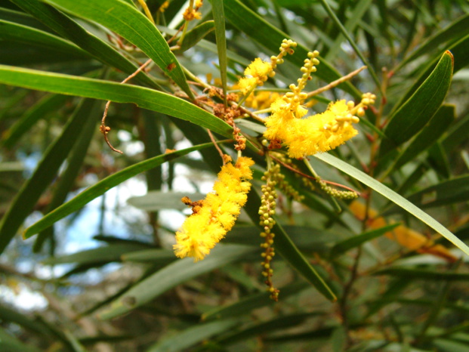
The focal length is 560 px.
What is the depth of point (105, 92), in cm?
19.4
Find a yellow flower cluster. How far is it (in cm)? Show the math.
Position in the image: (313, 125)
Endpoints: (266, 125), (374, 102)
Apparent size = √((374 − 266)² + (125 − 102)²) = 110 px
Actual size ≈ 4.1 cm
Depth = focal length × actual size ÷ apparent size = 560 × 4.1 ÷ 110 = 20.9 cm
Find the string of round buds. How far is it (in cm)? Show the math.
Position in the image: (268, 226)
Endpoints: (268, 168), (271, 298)
Apparent size = √((271 − 268)² + (298 − 168)²) = 130 px
Actual size ≈ 5.1 cm
Depth = focal length × actual size ÷ apparent size = 560 × 5.1 ÷ 130 = 22.0 cm
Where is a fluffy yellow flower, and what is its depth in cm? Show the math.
Position in the image: (215, 211)
Endpoints: (184, 257), (251, 159)
Apparent size = √((251 − 184)² + (257 − 159)²) = 119 px
Actual size ≈ 4.4 cm
Depth = focal length × actual size ÷ apparent size = 560 × 4.4 ÷ 119 = 20.7 cm
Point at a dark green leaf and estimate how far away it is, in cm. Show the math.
Position in the image: (105, 188)
Endpoints: (23, 235), (209, 143)
Apparent size = √((209 − 23)² + (235 − 143)²) = 208 px
Actual size ≈ 8.1 cm
Depth = focal length × actual size ÷ apparent size = 560 × 8.1 ÷ 208 = 21.8 cm
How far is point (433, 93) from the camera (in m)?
0.234
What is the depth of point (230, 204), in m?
0.213
